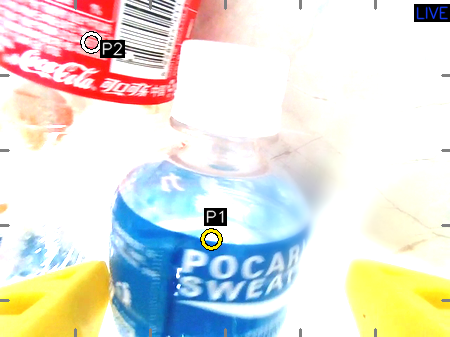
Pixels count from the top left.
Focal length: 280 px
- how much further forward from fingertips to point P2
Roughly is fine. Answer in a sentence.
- Projected onto the approach axis, the distance from the fingertips to point P2 comes to 0.01 metres.
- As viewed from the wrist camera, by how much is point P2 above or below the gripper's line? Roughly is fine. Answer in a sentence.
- Relative to where the jaws point in the wrist view, point P2 is 0.07 metres up.
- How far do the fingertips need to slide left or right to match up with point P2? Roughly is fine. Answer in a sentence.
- To line the gripper up with point P2, it needs to move 0.04 metres to the left.
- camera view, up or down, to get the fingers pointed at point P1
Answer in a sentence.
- In the gripper's camera frame, the direction toward point P1 is up.
